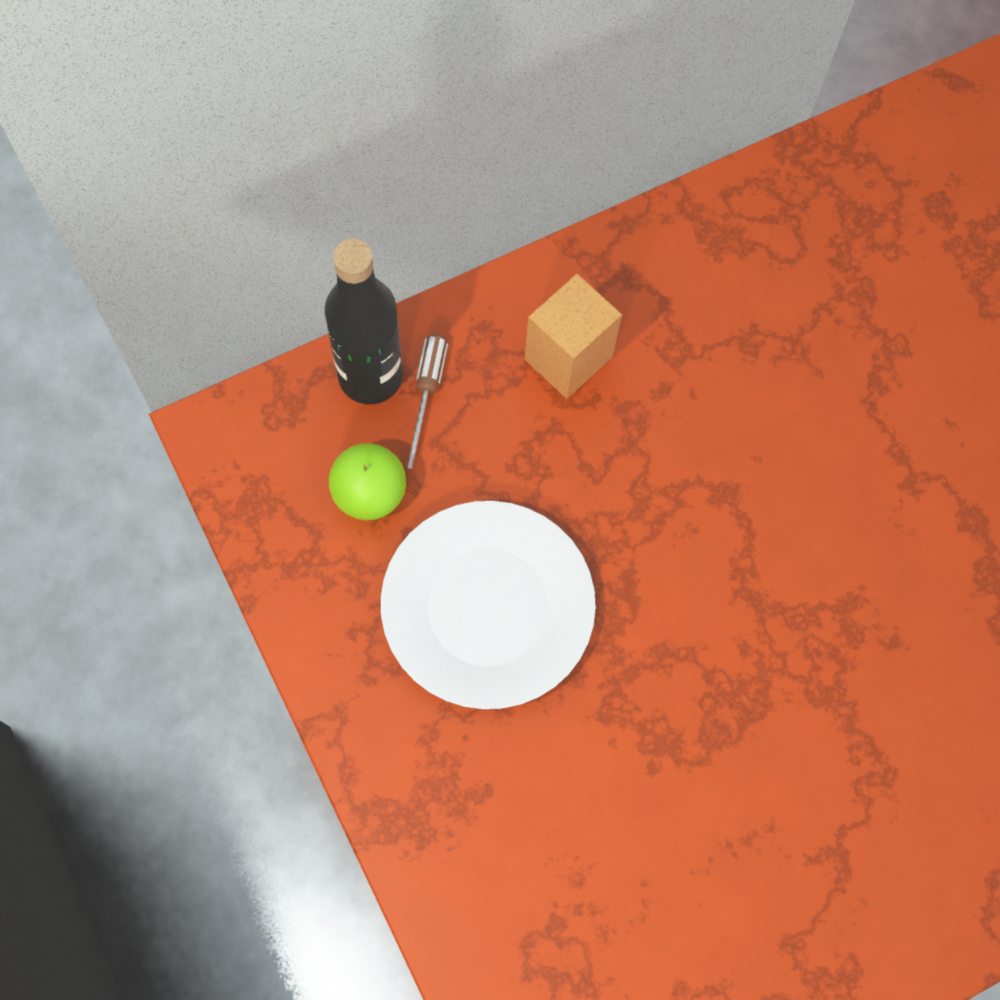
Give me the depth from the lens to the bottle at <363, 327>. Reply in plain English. The distance between the lens and the bottle at <363, 327> is 4 ft.
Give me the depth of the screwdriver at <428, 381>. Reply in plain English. The distance between the lens and the screwdriver at <428, 381> is 5 ft.
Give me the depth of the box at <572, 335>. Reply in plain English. The distance between the lens and the box at <572, 335> is 4 ft.
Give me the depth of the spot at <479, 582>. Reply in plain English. The distance between the lens and the spot at <479, 582> is 4 ft.
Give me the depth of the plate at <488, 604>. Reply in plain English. The distance between the lens and the plate at <488, 604> is 4 ft.
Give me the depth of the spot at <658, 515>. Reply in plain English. The distance between the lens and the spot at <658, 515> is 4 ft.
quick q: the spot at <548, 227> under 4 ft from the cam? No.
